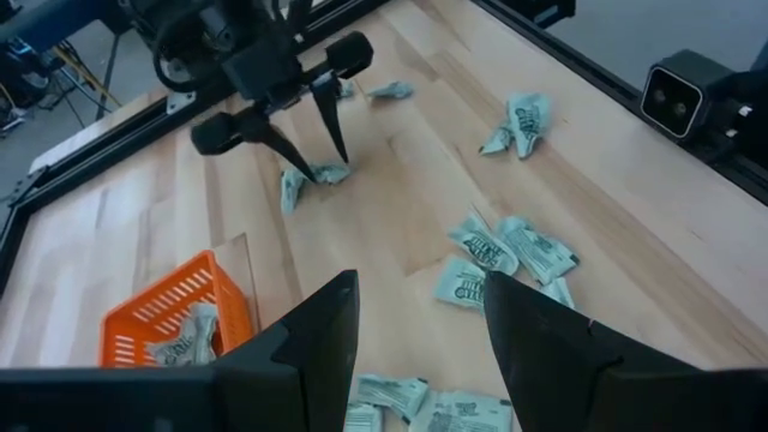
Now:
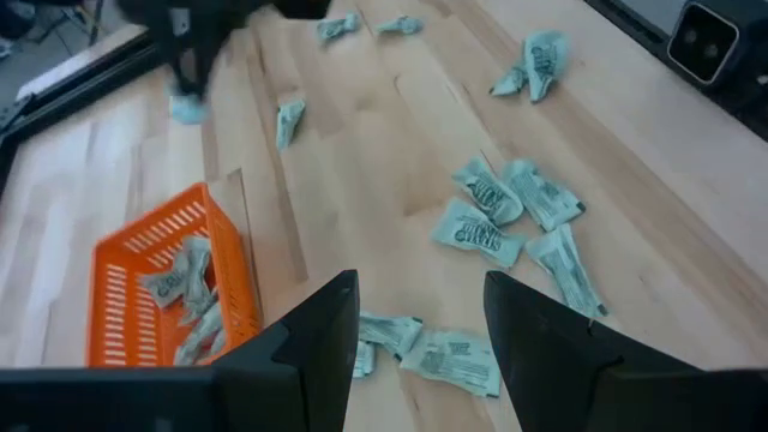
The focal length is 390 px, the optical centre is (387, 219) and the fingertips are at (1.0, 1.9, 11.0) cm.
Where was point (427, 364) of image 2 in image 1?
[435, 426]
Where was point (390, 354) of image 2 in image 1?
[398, 417]
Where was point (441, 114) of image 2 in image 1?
[434, 174]
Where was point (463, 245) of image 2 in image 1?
[463, 302]
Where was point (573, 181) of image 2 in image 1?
[565, 235]
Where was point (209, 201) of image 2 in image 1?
[215, 267]
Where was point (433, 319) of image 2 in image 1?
[439, 379]
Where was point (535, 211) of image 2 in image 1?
[531, 266]
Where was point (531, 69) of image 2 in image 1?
[516, 128]
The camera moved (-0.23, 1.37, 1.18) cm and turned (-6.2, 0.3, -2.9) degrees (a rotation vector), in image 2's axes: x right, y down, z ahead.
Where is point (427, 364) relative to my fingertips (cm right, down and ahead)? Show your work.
In image 1: (435, 426)
Lens distortion: small, but the parallax is too slight for a reliable depth
Depth by eye ~ 23.7 cm
Right of the camera = (x - centre x) * depth / focal length = (427 - 387) * 23.7 / 390 = 2.4 cm
Down from the camera = (y - centre y) * depth / focal length = (364 - 219) * 23.7 / 390 = 8.8 cm
Offset = (right, down, depth) - fingertips = (2.4, 8.8, 23.7) - (1.0, 1.9, 11.0) = (1.4, 6.9, 12.7) cm
Between the fingers? no
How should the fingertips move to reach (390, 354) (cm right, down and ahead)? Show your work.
In image 1: (398, 417)
Lens distortion: small, but the parallax is too slight for a reliable depth
Depth by eye ~ 25.5 cm
Right of the camera = (x - centre x) * depth / focal length = (390 - 387) * 25.5 / 390 = 0.2 cm
Down from the camera = (y - centre y) * depth / focal length = (354 - 219) * 25.5 / 390 = 8.8 cm
Offset = (right, down, depth) - fingertips = (0.2, 8.8, 25.5) - (1.0, 1.9, 11.0) = (-0.8, 6.9, 14.5) cm
Between the fingers? no
